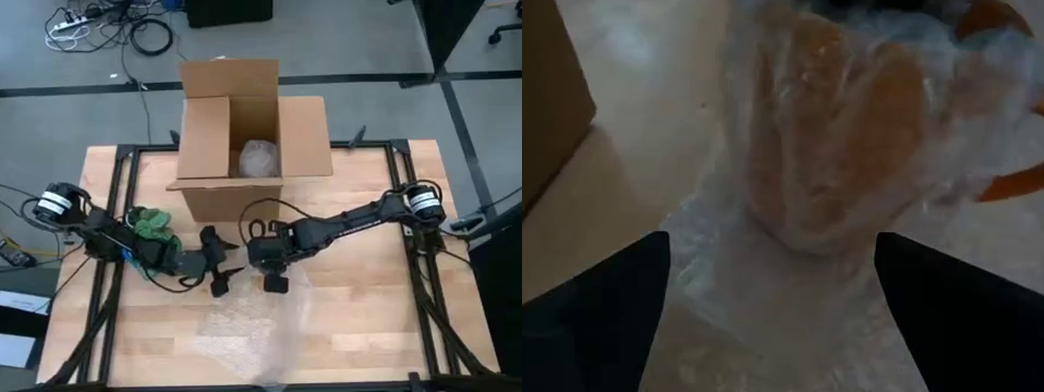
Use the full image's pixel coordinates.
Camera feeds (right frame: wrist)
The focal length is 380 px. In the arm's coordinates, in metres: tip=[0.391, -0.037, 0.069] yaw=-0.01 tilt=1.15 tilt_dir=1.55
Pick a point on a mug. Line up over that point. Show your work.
Mug: at (852, 131)
Spot straight below the gripper: (761, 345)
Offset right in the picture ≈ 0.023 m
Offset up in the picture ≈ 0.022 m
Picture right, in the arm's axes = (cos(yaw), sin(yaw)) = (cos(-0.01), sin(-0.01)) = (1.000, -0.010)
Picture up, in the arm's axes = (-sin(yaw), cos(yaw)) = (0.010, 1.000)
Move = offset right × picture right + offset up × picture up = 0.023 × (1.000, -0.010) + 0.022 × (0.010, 1.000) = (0.023, 0.022) m
Goal = tip + move = (0.391, -0.037) + (0.023, 0.022) = (0.414, -0.015) m
Length of the move = √(0.023² + 0.022²) = 0.032 m
Lined up before the move (within 0.02 m)? 0.032 ≥ 0.02, so no
